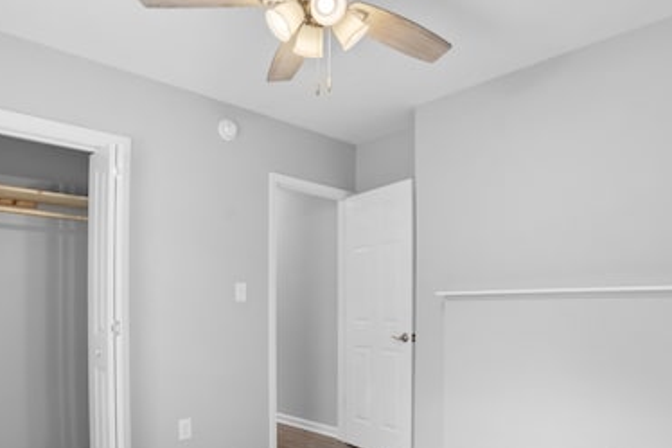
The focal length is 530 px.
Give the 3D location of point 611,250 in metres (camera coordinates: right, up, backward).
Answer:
(1.45, -0.15, -2.90)

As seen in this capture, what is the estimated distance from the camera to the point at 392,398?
12.9 feet

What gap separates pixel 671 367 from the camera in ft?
8.55

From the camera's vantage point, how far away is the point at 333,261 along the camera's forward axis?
191 inches

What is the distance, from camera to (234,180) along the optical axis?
3.74 meters

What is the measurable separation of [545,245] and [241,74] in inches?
82.0

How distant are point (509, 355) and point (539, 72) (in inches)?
66.0

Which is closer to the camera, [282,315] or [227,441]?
[227,441]

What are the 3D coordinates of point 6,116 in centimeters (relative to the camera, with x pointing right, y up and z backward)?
(-172, 56, -273)

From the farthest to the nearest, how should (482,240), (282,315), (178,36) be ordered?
(282,315), (482,240), (178,36)

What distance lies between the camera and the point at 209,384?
3.43 meters

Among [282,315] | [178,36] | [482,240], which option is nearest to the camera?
[178,36]

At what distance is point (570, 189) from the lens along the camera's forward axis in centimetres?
310

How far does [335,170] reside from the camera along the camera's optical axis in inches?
179

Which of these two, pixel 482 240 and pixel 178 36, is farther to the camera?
pixel 482 240

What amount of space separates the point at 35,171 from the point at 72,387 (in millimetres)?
1523

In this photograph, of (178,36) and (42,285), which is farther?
(42,285)

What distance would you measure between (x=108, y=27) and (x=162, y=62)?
0.42m

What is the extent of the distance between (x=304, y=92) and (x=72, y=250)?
196cm

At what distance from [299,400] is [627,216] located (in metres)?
3.30

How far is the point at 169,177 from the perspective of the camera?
11.1ft

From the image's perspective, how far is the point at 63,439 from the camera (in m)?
3.44

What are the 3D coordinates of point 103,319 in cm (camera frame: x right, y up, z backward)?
(-133, -54, -291)
